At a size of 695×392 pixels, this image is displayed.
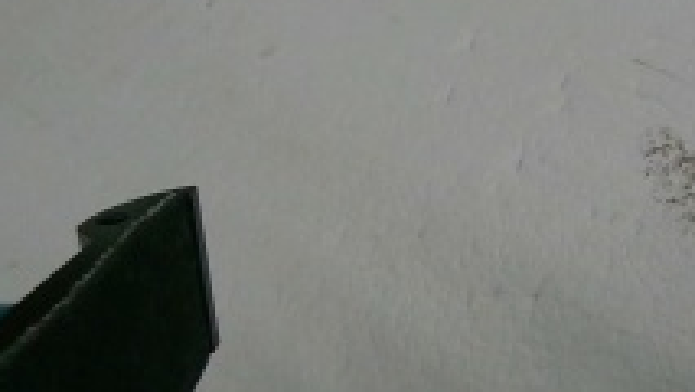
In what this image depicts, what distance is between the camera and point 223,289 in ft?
0.516

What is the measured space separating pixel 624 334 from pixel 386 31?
0.345ft

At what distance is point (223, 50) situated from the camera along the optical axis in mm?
203

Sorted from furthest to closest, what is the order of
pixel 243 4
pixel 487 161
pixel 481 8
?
1. pixel 243 4
2. pixel 481 8
3. pixel 487 161

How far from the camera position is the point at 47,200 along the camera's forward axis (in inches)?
7.26

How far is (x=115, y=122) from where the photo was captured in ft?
0.642

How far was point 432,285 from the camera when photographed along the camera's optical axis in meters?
0.145

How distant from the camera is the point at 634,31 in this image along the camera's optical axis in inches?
6.81

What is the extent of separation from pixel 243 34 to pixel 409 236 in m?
0.086

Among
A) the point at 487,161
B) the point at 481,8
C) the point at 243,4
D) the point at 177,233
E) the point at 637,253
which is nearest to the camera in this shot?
the point at 177,233

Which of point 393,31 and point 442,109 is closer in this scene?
point 442,109

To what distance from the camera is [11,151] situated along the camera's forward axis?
0.649 feet

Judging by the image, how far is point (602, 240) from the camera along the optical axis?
141mm

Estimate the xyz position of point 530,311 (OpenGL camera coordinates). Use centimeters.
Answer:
(3.6, -2.3, -13.7)

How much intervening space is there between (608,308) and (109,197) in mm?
118

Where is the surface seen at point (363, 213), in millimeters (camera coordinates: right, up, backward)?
(4, -4, -160)

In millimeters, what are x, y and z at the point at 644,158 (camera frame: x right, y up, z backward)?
(66, 8, -150)

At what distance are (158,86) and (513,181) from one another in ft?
0.331

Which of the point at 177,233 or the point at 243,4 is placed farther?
the point at 243,4

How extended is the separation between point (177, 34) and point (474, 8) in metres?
0.085

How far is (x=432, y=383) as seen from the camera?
133 millimetres
